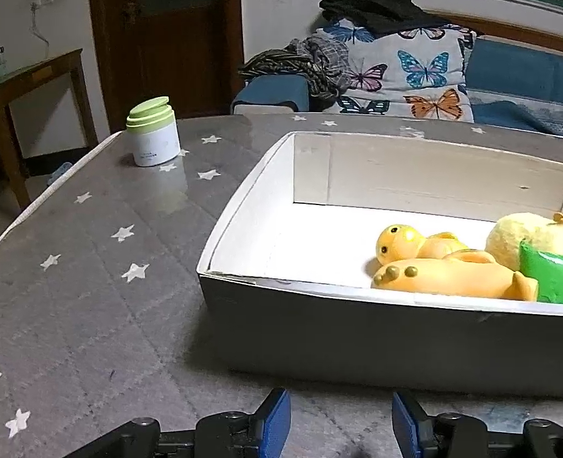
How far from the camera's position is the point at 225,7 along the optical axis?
194.4 centimetres

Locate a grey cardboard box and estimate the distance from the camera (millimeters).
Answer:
(450, 348), 168 millimeters

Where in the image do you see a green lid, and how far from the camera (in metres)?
(150, 111), 0.469 metres

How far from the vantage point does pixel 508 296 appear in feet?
0.562

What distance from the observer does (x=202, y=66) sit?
219.9cm

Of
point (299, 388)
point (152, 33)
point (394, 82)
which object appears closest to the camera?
point (299, 388)

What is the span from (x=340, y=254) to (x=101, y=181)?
1.113 feet

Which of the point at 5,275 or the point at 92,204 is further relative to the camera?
the point at 92,204

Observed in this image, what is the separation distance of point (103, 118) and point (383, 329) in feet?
8.155

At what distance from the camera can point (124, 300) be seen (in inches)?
11.21

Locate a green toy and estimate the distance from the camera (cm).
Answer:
(555,276), 18.8 cm

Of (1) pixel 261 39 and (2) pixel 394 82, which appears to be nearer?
(2) pixel 394 82

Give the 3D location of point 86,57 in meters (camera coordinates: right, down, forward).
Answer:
(-1.149, -1.032, 2.047)

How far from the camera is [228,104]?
229.7 cm

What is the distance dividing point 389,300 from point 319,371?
0.216 ft

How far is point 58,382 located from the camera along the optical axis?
224 mm

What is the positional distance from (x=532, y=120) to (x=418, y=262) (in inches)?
70.39

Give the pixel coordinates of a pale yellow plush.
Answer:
[539, 237]

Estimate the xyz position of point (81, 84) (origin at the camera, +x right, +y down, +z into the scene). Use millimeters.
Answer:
(-1192, -885, 2111)

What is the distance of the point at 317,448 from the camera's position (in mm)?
176

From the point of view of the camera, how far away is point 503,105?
1629 millimetres
